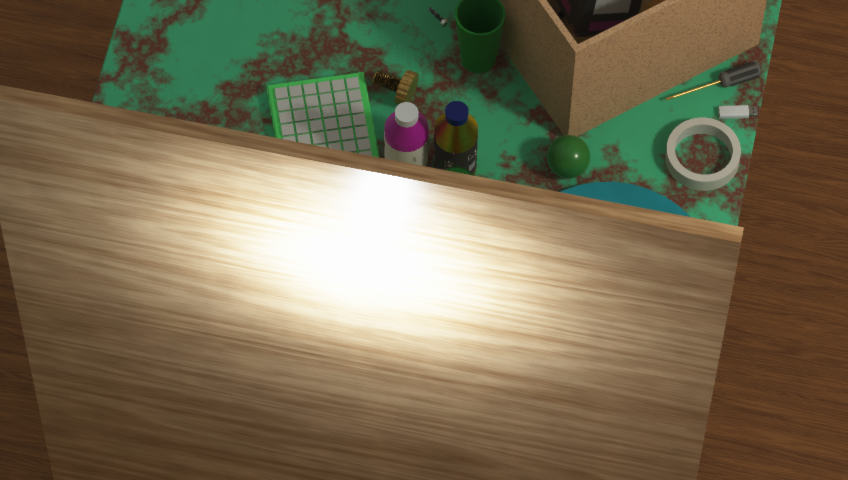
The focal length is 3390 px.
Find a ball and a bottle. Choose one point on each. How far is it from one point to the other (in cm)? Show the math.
Ball: at (568, 156), depth: about 437.9 cm
Bottle: at (406, 135), depth: about 433.3 cm
Difference in the image plane: about 21.1 cm
Depth difference = 437.9 - 433.3 = 4.6 cm
Distance = sqrt(difference in the image plane^2 + depth difference^2) = sqrt(21.1^2 + 4.6^2) = 21.6 cm
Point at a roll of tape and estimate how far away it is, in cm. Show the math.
Location: (708, 129)
Opposite edges: (666, 148), (739, 160)
Size in the image = sqrt((739 - 666)^2 + (160 - 148)^2) = 74 px
Physical size: about 9.6 cm
Depth = focal length * physical size / size in the image = 3390 * 9.6 / 74 = 439.8 cm
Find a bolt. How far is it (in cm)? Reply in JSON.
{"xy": [398, 85], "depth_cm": 445.5}
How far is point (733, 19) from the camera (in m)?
4.426
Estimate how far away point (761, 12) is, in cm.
445.4
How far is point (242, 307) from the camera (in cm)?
417.8
